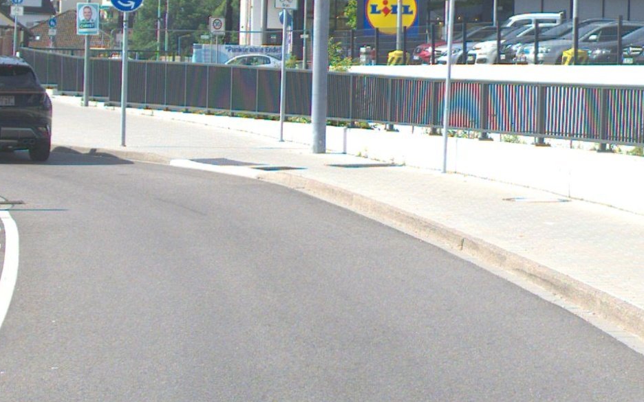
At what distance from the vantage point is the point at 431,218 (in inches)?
954

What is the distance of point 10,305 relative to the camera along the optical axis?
16.4 m

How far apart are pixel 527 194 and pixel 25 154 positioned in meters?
12.1

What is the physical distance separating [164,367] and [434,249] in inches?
332

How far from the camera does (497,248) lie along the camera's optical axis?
21.0 meters

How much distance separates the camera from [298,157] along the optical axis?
36178 millimetres

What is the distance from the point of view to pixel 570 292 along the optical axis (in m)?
17.6

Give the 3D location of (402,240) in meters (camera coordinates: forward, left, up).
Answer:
(22.14, -0.75, -0.37)

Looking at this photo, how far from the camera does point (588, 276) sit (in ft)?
57.2

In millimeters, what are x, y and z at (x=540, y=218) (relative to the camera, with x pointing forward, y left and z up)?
(23533, -2184, -169)

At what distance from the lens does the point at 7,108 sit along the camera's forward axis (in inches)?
1419

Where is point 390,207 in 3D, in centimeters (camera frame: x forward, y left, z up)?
(2642, -77, -8)

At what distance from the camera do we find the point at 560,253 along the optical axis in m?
19.7

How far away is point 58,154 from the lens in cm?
3707
